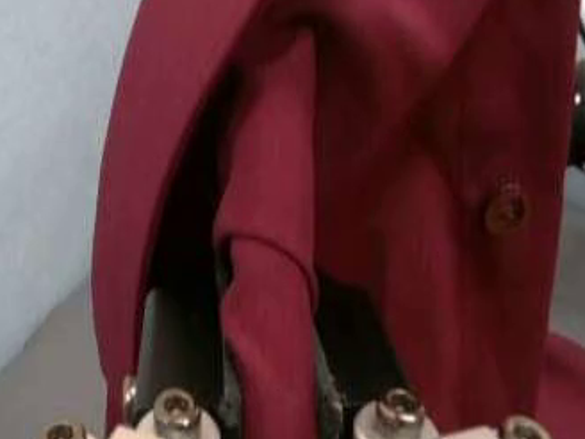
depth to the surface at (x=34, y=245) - 21.4 inches.
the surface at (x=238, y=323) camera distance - 4.0 inches.
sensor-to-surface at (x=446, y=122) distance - 6.3 inches.
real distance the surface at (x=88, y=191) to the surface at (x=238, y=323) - 21.2 inches.
